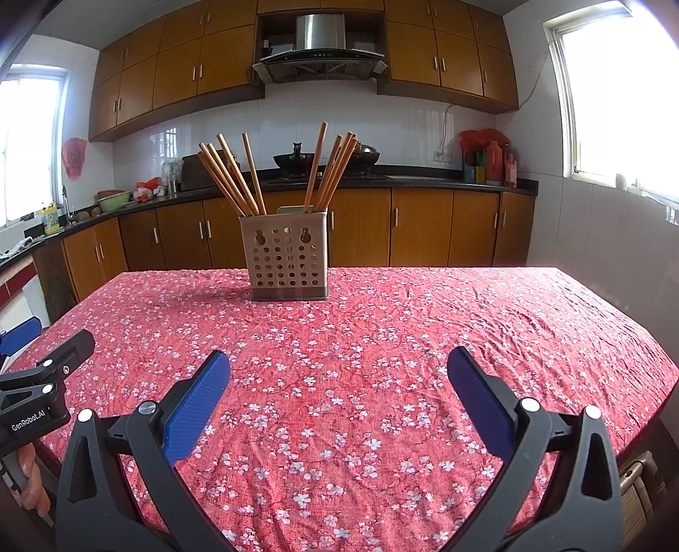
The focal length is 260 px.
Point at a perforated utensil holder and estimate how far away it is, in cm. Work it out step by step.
Position in the image: (286, 246)
Edges: (245, 255), (327, 253)
Span in pixels = sqrt((327 - 245)^2 + (255 - 253)^2) = 82 px
True span: about 13.0 cm
Distance from the camera = focal length * true span / span in pixels = 260 * 13.0 / 82 = 41.2 cm
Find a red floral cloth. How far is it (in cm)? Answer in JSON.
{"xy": [340, 437], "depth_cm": 19.5}
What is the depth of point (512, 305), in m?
0.39
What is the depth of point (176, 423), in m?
0.06
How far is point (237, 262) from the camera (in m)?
1.58
